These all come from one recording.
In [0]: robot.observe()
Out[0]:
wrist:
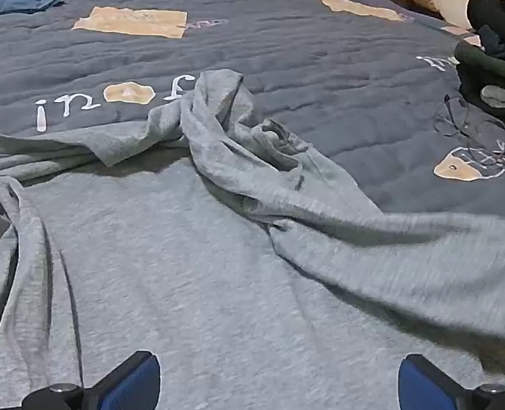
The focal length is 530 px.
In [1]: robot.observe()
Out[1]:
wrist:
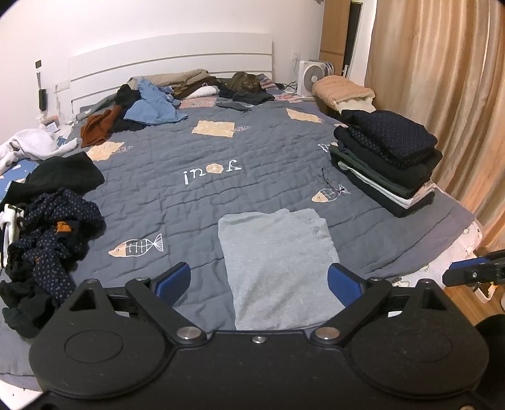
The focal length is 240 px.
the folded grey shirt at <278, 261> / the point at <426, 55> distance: 164cm
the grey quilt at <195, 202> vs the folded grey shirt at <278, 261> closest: the folded grey shirt
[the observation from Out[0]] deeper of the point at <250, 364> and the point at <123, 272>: the point at <123, 272>
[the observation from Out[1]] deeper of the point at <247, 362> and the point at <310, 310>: the point at <310, 310>
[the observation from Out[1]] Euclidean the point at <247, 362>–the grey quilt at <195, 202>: 61cm
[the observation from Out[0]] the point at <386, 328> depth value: 29cm
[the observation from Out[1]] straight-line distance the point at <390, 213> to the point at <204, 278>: 56cm
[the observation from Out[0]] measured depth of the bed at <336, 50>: 78cm
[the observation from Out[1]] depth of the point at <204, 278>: 45cm
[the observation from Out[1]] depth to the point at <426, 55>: 101cm
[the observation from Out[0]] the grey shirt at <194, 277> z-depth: 32cm
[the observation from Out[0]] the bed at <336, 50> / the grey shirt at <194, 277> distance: 57cm
